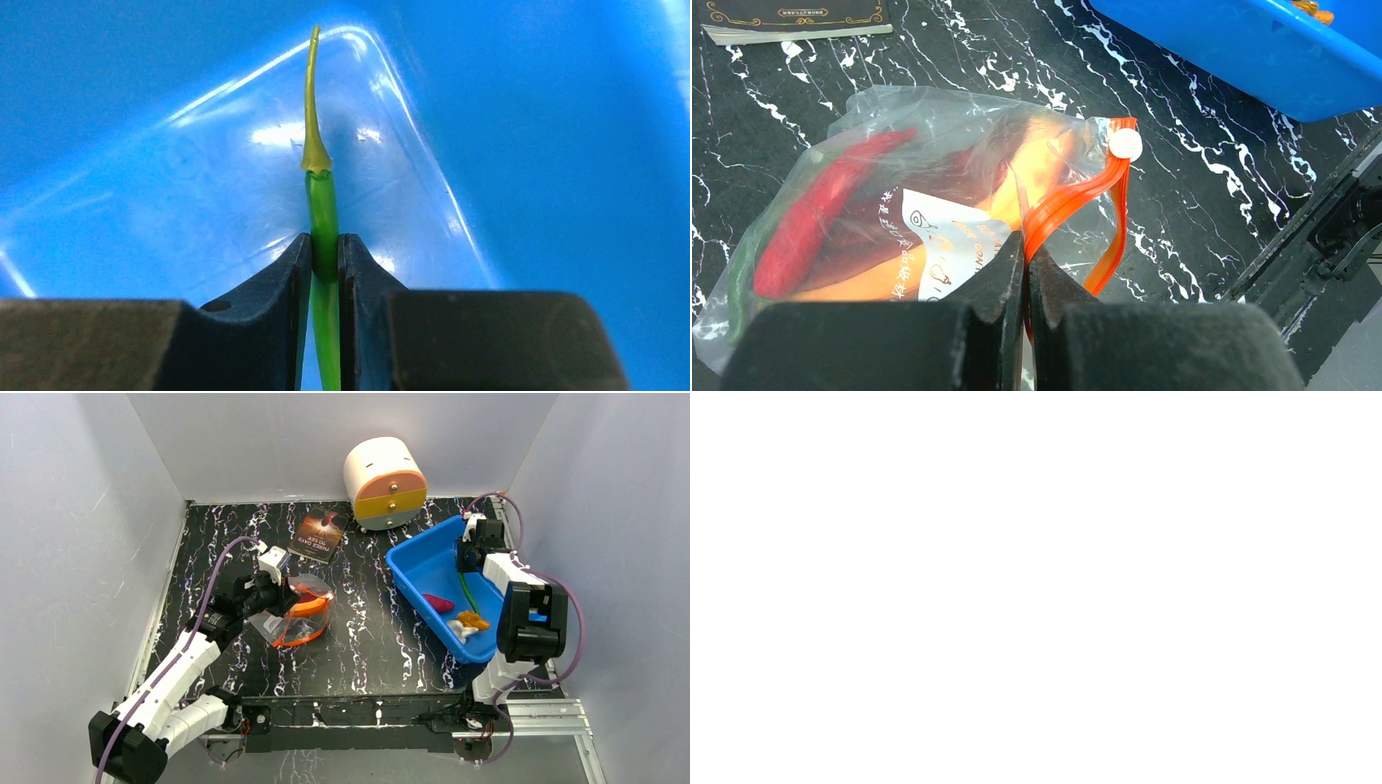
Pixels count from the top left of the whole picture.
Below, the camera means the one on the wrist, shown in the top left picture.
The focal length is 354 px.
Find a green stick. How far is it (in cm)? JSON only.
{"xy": [322, 204], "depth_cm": 12.9}
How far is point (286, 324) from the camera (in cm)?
7.1
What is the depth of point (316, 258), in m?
0.135
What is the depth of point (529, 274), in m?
0.173
